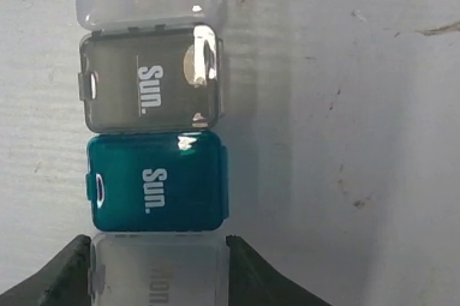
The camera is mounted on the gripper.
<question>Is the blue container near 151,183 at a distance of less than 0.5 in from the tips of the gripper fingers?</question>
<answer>no</answer>
